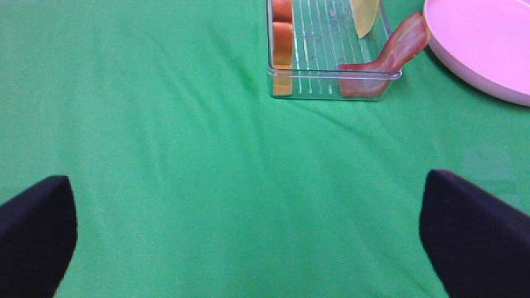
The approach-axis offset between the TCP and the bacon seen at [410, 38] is 303 mm.
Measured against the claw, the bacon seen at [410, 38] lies right.
